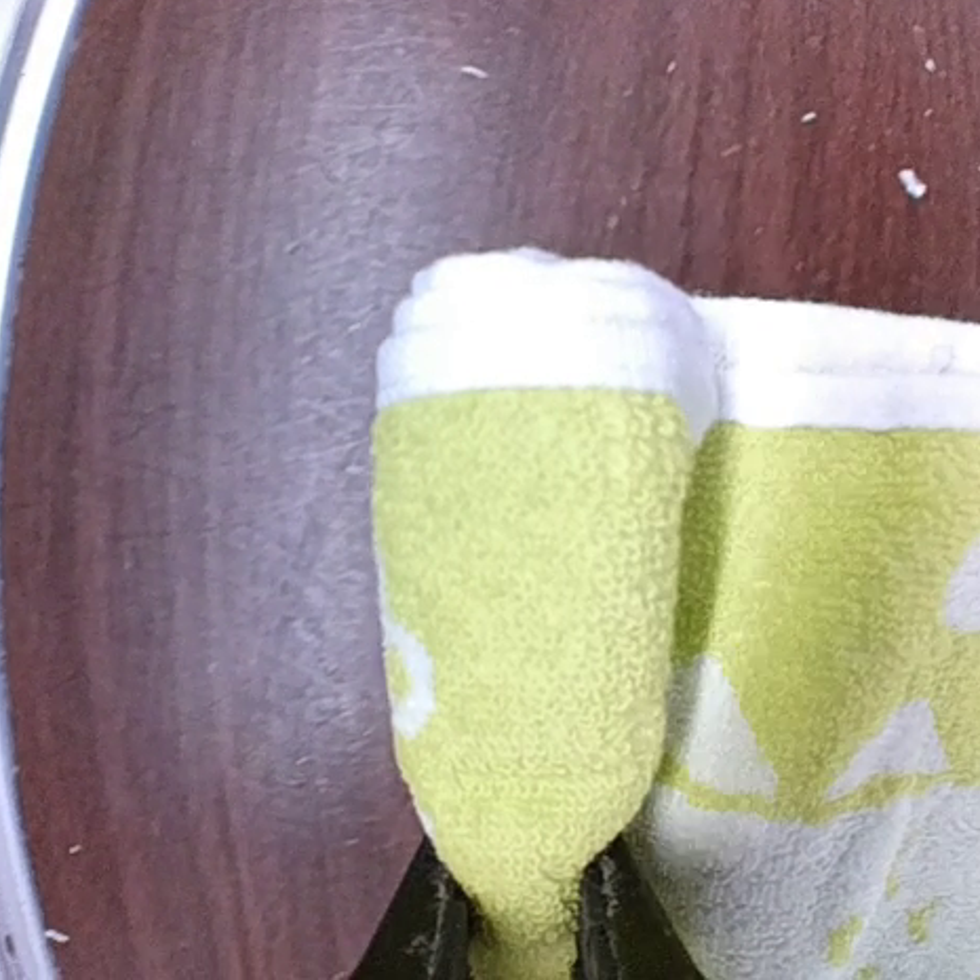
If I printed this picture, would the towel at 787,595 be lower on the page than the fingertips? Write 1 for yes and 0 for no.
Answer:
0
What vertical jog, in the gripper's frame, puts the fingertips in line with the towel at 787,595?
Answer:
1.5 in up
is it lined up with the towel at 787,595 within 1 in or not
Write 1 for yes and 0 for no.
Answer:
0
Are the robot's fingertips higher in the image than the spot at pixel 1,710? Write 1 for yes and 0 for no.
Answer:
0
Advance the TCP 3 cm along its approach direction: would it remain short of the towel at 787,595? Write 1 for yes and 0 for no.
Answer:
0
